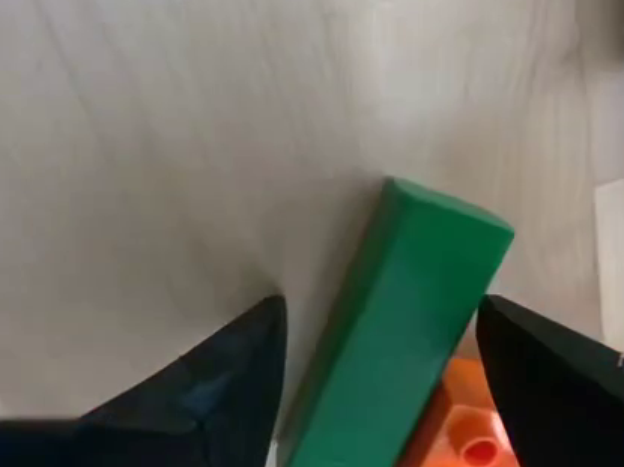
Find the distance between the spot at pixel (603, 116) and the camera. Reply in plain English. That's 9.8 centimetres.
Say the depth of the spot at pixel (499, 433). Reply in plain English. That's 10.0 centimetres.
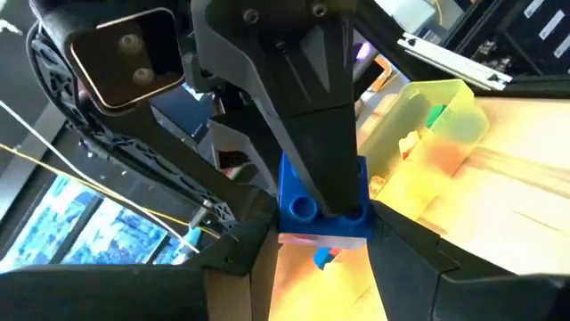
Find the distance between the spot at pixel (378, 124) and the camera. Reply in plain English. That's 44.8 centimetres.
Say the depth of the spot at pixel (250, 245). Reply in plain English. That's 6.9 centimetres.
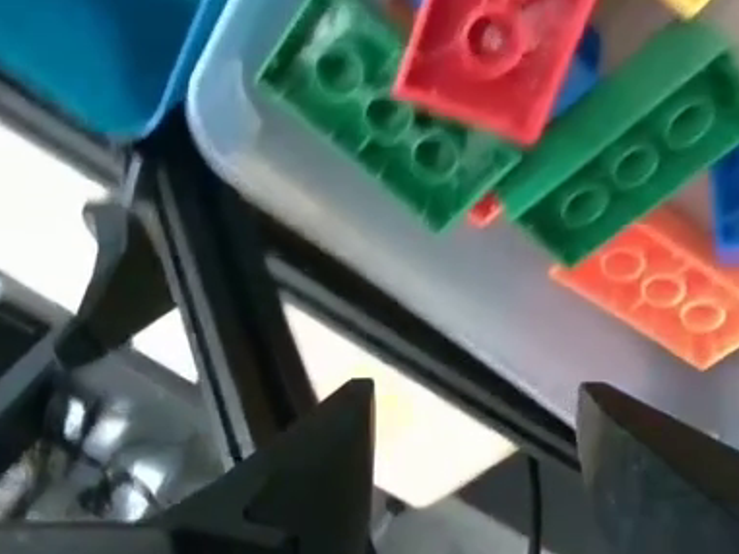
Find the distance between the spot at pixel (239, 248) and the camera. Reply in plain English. That's 16.5 centimetres.
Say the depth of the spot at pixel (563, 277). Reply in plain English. That's 19.8 centimetres.
